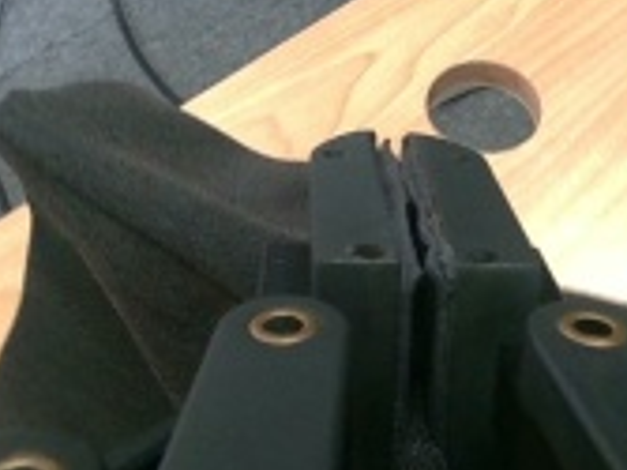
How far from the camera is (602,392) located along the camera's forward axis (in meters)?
0.07

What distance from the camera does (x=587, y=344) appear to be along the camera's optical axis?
0.241ft

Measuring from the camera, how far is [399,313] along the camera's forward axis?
0.289 feet

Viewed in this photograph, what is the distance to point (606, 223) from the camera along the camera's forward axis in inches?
12.39

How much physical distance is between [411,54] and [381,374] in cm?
29.2

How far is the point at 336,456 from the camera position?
63 millimetres

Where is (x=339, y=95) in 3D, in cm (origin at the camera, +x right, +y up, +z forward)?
(1.2, 6.0, 35.3)

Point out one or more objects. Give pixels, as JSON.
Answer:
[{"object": "cloth", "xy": [107, 193]}]

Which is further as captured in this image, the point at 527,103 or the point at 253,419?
the point at 527,103

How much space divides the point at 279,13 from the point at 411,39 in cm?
88.4

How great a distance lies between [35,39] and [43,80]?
3.25 inches

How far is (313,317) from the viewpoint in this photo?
0.08 metres

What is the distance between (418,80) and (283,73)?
6.0cm

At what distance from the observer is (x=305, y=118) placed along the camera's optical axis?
1.142ft

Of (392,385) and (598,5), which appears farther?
(598,5)

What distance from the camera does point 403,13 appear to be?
1.224ft

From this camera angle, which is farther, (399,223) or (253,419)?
(399,223)

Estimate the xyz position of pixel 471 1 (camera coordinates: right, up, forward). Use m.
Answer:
(0.073, 0.108, 0.374)
